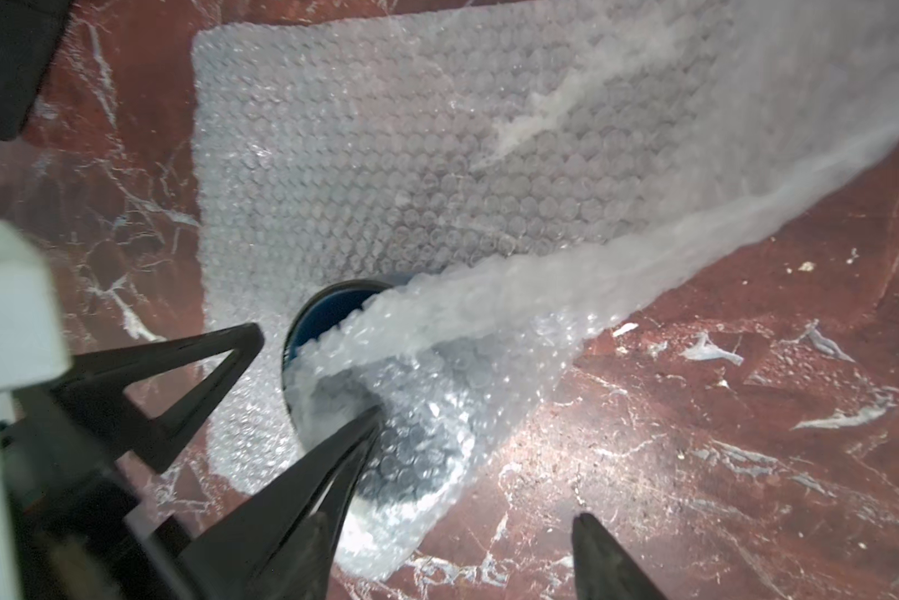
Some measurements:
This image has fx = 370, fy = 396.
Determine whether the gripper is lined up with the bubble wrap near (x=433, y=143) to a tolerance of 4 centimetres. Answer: no
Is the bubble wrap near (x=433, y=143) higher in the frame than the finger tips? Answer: yes
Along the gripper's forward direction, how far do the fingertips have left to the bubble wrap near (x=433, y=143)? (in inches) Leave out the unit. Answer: 7
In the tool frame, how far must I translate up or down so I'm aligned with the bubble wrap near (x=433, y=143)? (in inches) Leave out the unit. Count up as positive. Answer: 3
